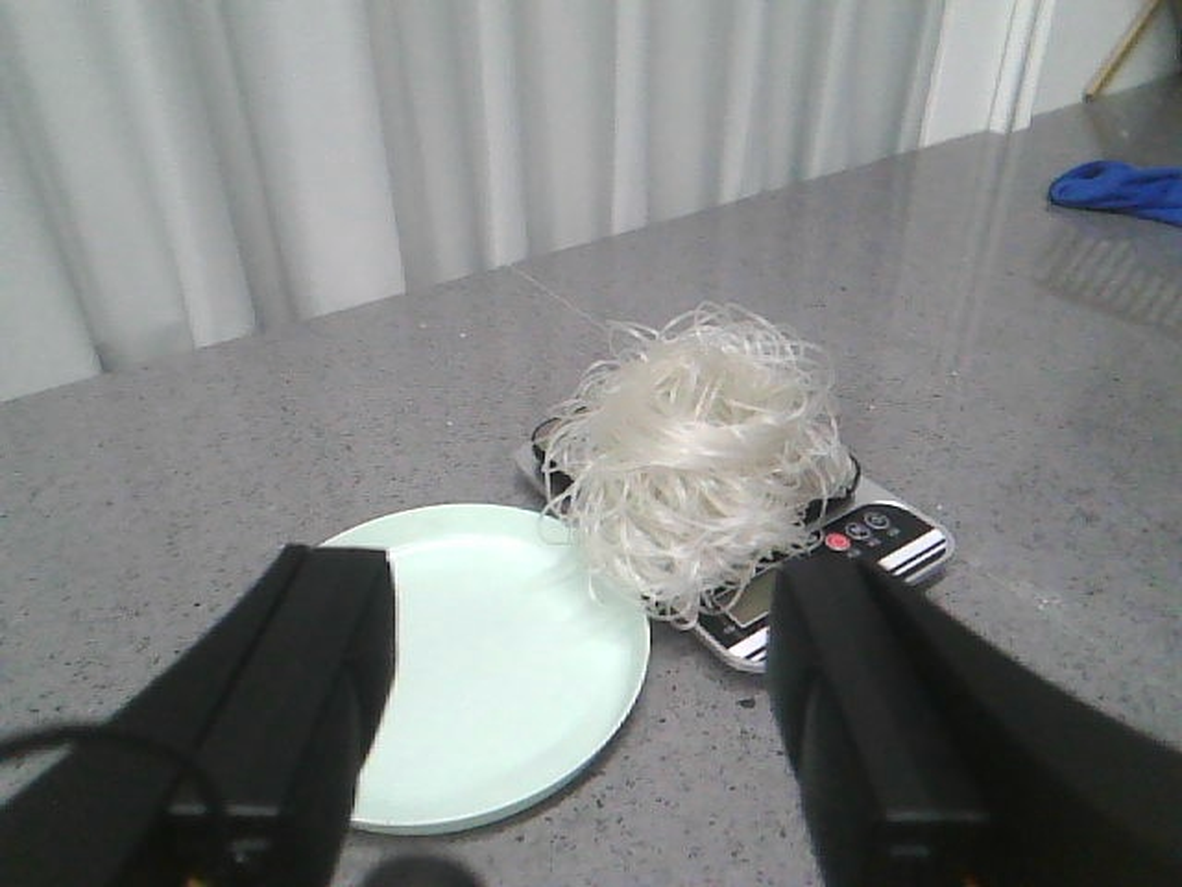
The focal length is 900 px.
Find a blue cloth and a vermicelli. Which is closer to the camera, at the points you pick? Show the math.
Blue cloth: pixel (1118, 185), depth ~ 88.0 cm
Vermicelli: pixel (702, 446), depth ~ 40.1 cm
Compare the depths: 40.1 < 88.0
Closer to the camera: vermicelli
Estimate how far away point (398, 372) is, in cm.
64.1
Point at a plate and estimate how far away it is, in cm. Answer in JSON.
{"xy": [482, 686], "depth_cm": 39.4}
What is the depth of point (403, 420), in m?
0.587
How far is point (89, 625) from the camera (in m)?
0.436
